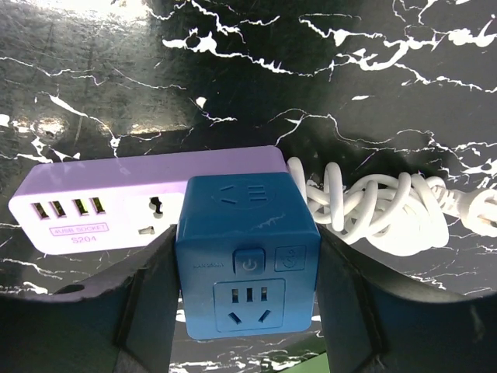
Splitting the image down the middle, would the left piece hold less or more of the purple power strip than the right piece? more
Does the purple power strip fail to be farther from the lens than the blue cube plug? no
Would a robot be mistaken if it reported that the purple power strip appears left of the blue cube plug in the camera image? no
